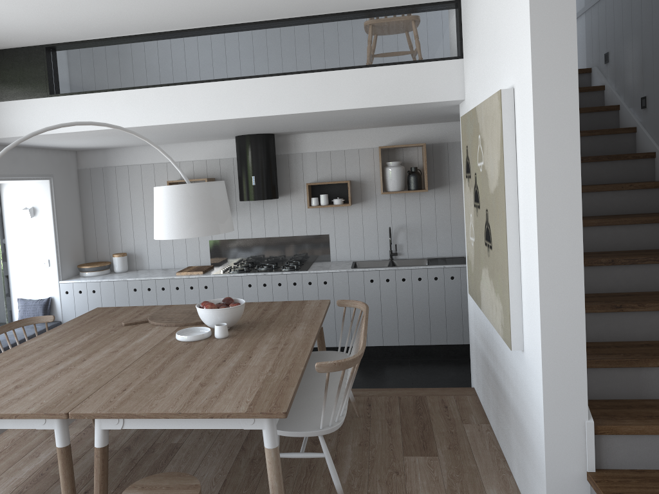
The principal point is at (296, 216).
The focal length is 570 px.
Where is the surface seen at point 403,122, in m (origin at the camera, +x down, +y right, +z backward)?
(-0.92, 1.04, -5.57)

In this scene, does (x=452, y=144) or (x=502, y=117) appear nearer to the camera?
(x=502, y=117)

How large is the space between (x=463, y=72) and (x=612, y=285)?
1.75 m

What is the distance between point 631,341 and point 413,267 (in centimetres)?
270

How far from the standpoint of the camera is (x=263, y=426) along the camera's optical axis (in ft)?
7.69

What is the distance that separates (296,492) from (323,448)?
46cm

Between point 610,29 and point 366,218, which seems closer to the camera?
point 610,29

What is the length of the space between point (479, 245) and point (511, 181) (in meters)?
0.87

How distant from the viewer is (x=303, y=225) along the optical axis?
243 inches

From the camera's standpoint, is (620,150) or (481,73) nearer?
(481,73)

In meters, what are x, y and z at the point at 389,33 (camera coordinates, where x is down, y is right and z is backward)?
(-1.33, 0.67, -4.14)

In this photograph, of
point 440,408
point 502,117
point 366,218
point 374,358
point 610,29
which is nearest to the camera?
point 502,117

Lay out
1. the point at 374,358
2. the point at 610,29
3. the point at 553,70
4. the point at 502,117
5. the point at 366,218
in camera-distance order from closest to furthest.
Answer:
the point at 553,70, the point at 502,117, the point at 610,29, the point at 374,358, the point at 366,218

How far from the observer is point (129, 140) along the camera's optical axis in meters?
5.57

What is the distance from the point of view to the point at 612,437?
7.76 feet

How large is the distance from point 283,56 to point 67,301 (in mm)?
3605

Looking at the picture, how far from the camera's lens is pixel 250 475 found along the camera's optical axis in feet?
10.6

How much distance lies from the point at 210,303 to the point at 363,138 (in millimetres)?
3112

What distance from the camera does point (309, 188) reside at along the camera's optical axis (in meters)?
5.98

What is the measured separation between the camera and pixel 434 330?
5.50 meters

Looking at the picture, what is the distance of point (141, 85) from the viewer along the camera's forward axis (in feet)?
14.6

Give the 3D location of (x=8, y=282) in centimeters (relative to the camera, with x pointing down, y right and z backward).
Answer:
(71, -310, -612)

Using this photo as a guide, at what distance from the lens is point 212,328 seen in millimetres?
3647
